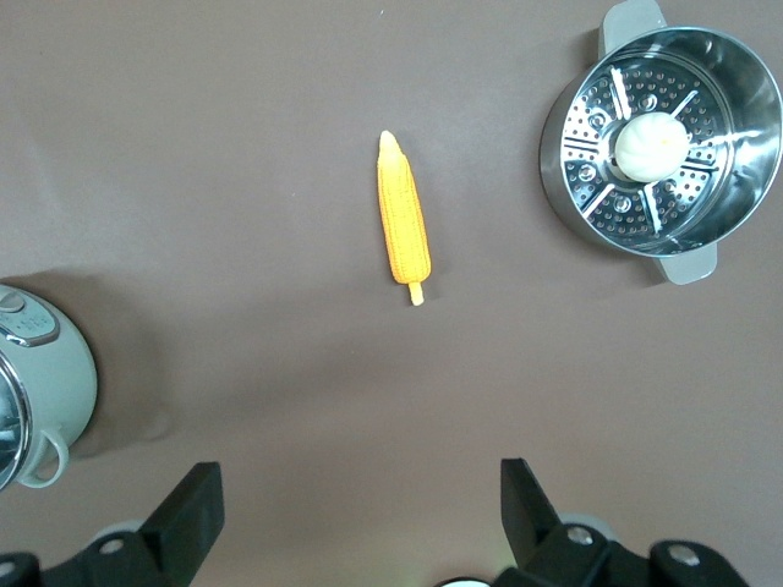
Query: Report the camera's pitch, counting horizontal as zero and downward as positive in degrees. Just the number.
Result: 80
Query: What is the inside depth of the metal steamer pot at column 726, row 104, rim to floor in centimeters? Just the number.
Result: 5.7
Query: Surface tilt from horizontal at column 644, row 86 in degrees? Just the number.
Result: 5
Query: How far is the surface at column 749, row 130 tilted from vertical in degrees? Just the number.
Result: 17
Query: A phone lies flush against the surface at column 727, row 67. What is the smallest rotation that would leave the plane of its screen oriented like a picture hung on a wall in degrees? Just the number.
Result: 7
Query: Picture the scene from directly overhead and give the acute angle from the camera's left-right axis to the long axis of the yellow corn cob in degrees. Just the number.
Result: 81
